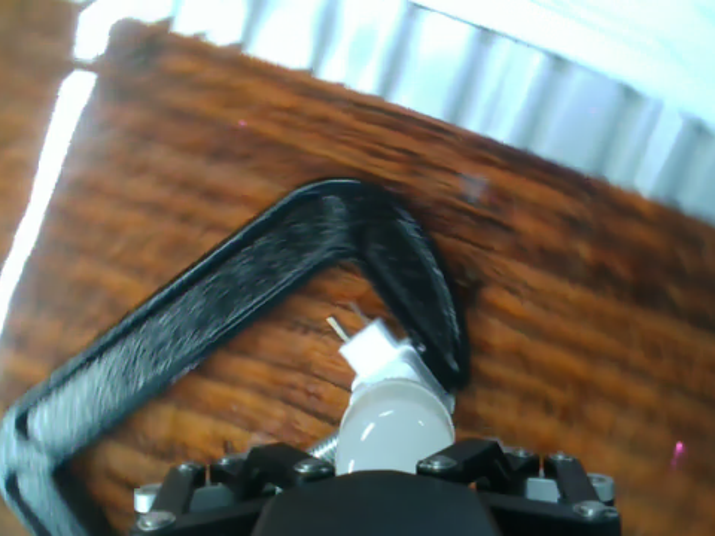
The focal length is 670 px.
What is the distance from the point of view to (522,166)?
1.162 ft

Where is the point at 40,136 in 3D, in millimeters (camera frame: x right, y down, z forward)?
(-178, -74, 389)

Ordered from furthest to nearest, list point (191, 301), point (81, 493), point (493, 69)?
point (81, 493)
point (191, 301)
point (493, 69)

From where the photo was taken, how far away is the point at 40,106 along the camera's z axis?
386mm

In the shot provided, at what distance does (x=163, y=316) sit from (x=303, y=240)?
3.60 inches

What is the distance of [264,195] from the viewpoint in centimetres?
37.7

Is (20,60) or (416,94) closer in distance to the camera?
(416,94)

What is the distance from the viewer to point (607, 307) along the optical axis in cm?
36.0

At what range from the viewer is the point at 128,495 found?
41.5cm

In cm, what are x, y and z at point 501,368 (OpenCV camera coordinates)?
(8.0, 5.6, 37.3)

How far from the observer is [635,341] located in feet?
1.182

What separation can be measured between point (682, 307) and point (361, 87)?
20.9 cm

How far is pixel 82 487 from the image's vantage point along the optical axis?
41.6 cm

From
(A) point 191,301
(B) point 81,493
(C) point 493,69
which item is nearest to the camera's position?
(C) point 493,69

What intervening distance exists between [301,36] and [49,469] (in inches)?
11.31

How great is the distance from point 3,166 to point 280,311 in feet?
0.585

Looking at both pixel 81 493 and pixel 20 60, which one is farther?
pixel 81 493

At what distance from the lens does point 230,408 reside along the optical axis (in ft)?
1.307

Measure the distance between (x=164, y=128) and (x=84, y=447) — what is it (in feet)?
0.626

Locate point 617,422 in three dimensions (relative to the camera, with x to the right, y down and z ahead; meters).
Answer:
(0.144, 0.085, 0.368)

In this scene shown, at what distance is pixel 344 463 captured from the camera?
0.275 metres

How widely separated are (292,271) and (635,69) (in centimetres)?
20.8
